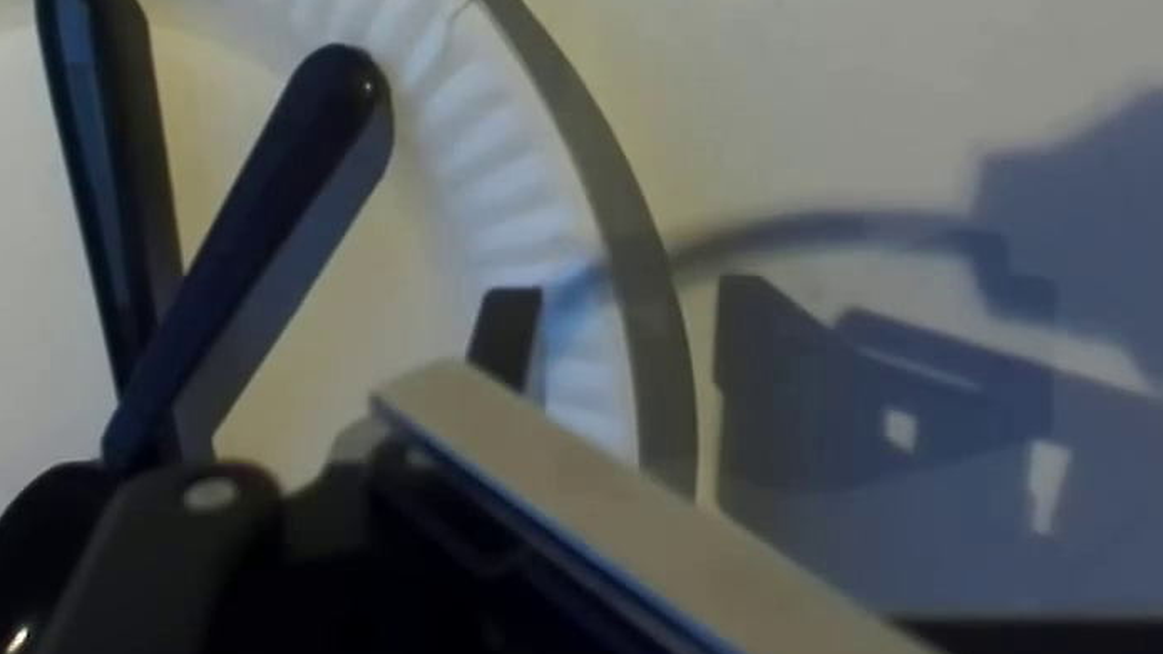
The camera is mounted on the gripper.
[request] Planning a pinch grasp on the spoon handle at <323, 144>: how wide is it, in centimetres? Format: JSON
[reply] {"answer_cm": 2.1}
[request] What depth would a depth sensor at the camera report for the spoon handle at <323, 144>, in centimetres? Format: JSON
[reply] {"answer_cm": 21.6}
